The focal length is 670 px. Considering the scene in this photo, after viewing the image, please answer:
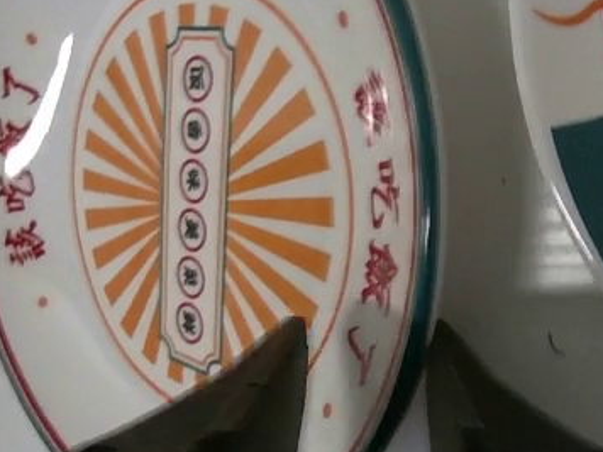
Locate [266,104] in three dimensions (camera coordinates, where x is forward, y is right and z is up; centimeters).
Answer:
(16.4, -0.8, 2.9)

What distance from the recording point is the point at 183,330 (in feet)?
0.642

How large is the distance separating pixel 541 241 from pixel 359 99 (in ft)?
0.156

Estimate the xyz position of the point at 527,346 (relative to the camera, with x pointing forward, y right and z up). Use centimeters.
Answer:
(13.2, 4.7, -2.5)

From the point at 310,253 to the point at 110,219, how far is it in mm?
81

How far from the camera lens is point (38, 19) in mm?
213

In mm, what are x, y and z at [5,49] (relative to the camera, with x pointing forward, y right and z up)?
(222, -91, 55)

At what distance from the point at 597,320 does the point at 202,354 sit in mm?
111

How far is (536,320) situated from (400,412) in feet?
0.110

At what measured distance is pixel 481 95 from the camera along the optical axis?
0.440 ft

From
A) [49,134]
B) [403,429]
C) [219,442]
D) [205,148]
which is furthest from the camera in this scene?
[49,134]

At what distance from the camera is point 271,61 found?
161mm

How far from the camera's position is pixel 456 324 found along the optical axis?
143 mm

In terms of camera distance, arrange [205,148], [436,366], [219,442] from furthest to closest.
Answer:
[205,148] → [436,366] → [219,442]

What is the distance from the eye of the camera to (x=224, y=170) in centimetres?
17.7

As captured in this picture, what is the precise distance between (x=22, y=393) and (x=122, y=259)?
62 millimetres

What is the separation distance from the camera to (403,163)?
12.9 cm

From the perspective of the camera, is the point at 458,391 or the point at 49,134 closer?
the point at 458,391

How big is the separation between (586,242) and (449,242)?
41 mm

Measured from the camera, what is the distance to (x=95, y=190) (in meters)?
0.215

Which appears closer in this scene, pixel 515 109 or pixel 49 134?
pixel 515 109

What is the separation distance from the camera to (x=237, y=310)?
0.588 feet

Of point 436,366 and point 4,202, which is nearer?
point 436,366
